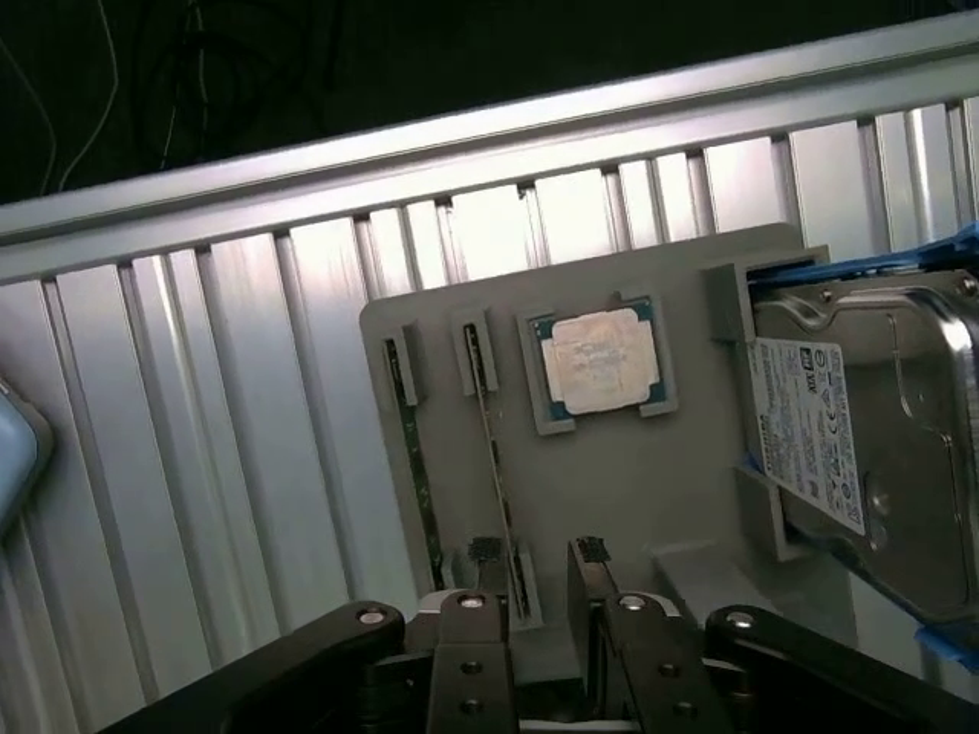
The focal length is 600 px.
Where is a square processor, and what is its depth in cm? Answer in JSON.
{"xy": [600, 355], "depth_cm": 26.3}
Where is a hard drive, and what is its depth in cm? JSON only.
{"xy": [865, 366], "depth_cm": 16.9}
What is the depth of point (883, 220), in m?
0.278
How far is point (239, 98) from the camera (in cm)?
104.7
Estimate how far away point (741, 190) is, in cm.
27.6
